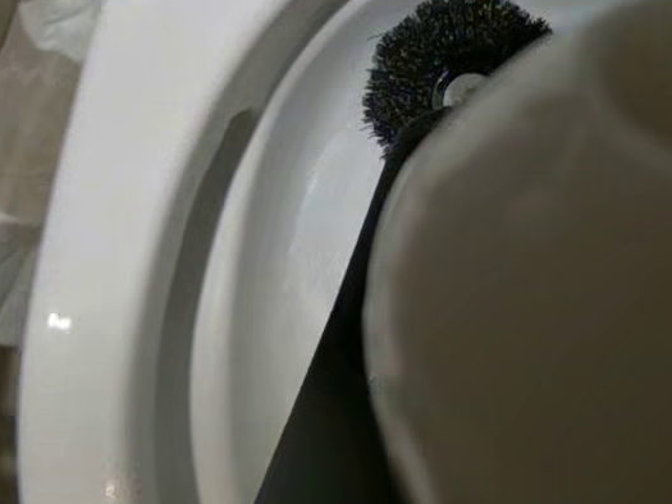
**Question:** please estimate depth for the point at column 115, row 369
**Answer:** 0.307 meters

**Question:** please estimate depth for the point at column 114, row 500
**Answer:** 0.316 meters

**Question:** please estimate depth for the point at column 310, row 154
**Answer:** 0.360 meters

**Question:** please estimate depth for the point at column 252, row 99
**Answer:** 0.295 meters

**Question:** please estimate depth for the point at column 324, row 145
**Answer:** 0.365 meters

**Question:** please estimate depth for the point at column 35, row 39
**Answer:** 0.782 meters

